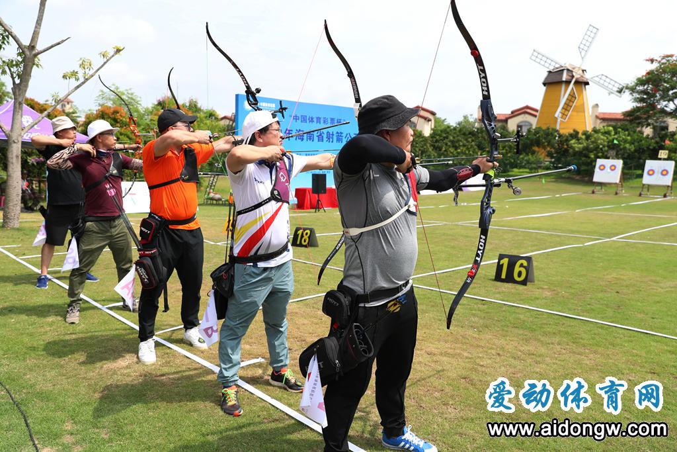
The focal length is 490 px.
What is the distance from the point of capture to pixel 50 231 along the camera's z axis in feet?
20.5

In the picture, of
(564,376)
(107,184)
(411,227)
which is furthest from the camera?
(107,184)

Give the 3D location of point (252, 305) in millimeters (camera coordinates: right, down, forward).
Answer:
(-550, 509, 3160)

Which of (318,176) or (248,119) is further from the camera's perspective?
(318,176)

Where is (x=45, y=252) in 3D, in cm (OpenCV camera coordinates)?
(-369, 33, 619)

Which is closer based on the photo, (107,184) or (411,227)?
(411,227)

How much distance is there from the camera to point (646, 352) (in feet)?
13.7

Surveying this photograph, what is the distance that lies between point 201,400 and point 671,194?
2907 centimetres

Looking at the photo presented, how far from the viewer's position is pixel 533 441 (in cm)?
285

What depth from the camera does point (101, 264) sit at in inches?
303

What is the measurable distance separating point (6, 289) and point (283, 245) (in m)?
4.62

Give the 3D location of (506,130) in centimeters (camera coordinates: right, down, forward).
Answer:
(1457, -834, 4281)

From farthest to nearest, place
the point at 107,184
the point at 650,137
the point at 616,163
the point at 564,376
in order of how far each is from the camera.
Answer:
the point at 650,137, the point at 616,163, the point at 107,184, the point at 564,376

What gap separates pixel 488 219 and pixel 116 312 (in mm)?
4074

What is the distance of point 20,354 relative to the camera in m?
3.99

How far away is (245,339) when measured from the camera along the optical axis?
4.44m

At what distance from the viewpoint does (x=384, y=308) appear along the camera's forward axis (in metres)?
2.42

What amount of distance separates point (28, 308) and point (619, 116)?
67046mm

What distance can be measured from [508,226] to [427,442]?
11.1 metres

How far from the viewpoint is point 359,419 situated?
3049mm

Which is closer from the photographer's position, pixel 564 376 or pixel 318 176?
pixel 564 376

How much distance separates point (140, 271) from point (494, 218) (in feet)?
42.8

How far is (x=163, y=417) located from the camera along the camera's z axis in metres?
3.02
